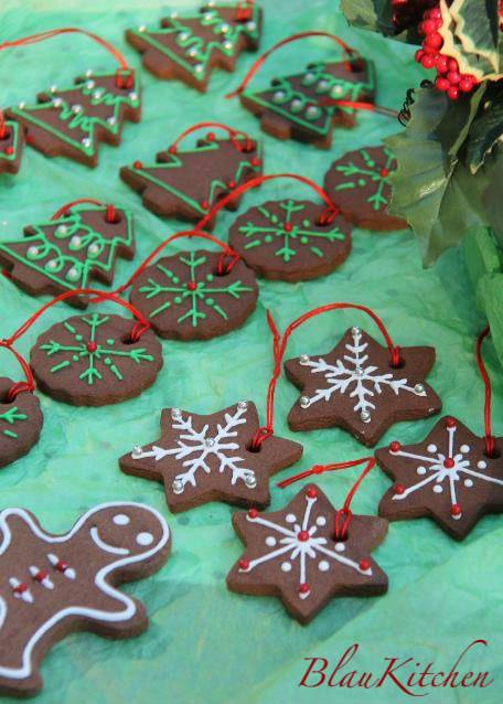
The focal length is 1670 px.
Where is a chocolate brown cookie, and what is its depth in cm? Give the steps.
Position in the image: (212, 458)
Endpoints: (119, 460), (300, 456)
Size in pixels = √((300 − 119)² + (460 − 456)²) = 181 px
Actual size ≈ 7.2 cm
Distance from the camera = focal length × actual size ÷ size in pixels = 1670 × 7.2 ÷ 181 = 66.4 cm
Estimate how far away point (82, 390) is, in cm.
68.0
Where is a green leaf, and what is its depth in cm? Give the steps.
Position in the image: (432, 180)
Endpoints: (419, 92), (446, 248)
Size in pixels = √((446 − 419)² + (248 − 92)²) = 158 px
Actual size ≈ 6.3 cm
Distance from the camera = focal length × actual size ÷ size in pixels = 1670 × 6.3 ÷ 158 = 66.6 cm
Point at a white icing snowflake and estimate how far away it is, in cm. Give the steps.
Position in the image: (300, 546)
Endpoints: (246, 519), (371, 571)
Size in pixels = √((371 − 246)² + (571 − 519)²) = 135 px
Actual size ≈ 5.1 cm
Distance from the camera = focal length × actual size ÷ size in pixels = 1670 × 5.1 ÷ 135 = 63.1 cm
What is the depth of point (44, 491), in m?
0.65
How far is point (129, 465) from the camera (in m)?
0.66
